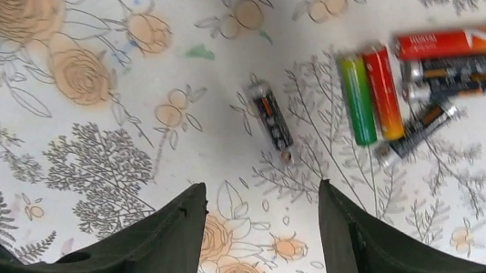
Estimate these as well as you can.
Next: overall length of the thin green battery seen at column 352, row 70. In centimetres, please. 4.2 centimetres.
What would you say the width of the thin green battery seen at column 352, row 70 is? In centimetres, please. 1.1 centimetres.
